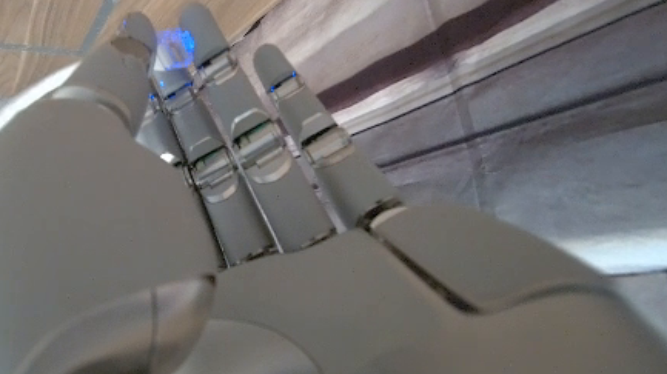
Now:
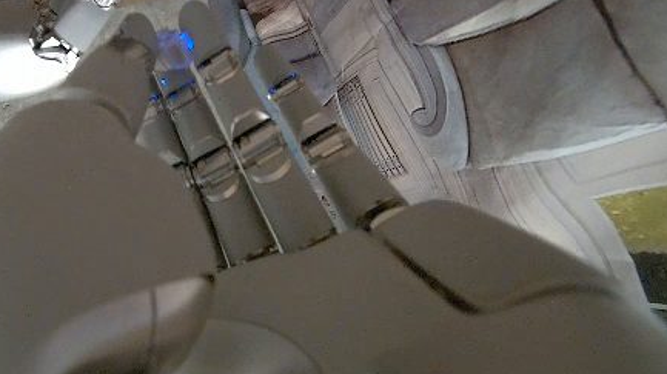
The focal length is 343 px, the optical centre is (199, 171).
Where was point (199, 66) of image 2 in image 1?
moved
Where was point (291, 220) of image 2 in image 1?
moved
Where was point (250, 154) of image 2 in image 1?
moved
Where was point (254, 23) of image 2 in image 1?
hidden
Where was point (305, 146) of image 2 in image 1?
on the gripper
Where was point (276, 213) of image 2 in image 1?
moved
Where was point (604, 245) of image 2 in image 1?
out of view
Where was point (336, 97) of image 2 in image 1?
hidden
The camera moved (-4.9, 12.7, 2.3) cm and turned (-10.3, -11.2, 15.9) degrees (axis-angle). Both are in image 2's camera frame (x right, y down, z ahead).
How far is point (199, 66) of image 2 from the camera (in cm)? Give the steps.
Match in image 1: it moved, so can't triangulate
Estimated depth ≈ 13.1 cm
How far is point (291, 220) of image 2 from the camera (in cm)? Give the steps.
Match in image 1: it moved, so can't triangulate
Estimated depth ≈ 11.0 cm
